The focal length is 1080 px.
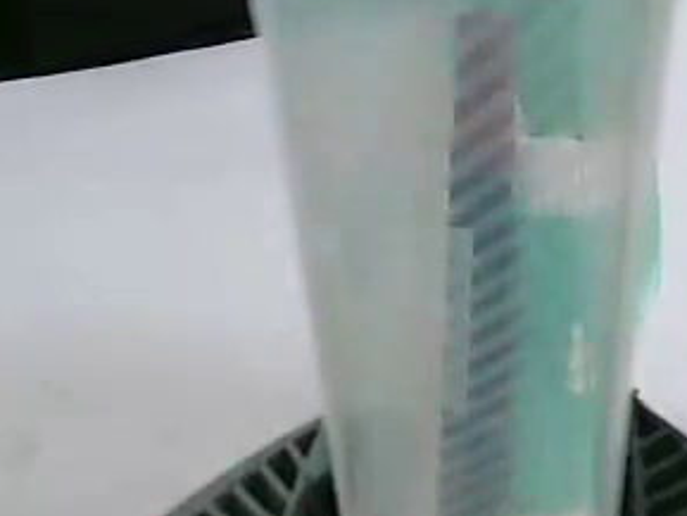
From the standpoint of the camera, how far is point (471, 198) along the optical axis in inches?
3.48

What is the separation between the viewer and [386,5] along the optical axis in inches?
3.22

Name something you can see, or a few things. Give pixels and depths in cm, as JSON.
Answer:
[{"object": "pouch", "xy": [478, 205], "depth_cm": 8.9}]

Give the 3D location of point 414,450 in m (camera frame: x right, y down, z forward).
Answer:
(0.007, 0.019, 0.105)

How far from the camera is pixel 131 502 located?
0.981 feet

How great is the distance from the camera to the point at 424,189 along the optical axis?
0.089 m

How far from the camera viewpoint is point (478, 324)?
0.312 feet

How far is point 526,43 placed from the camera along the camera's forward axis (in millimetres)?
82

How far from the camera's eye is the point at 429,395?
101mm

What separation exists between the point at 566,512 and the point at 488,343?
2.5 cm

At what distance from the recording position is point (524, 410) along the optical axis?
10.1cm

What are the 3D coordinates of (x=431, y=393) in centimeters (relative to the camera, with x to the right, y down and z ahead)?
(0.8, 1.3, 10.0)
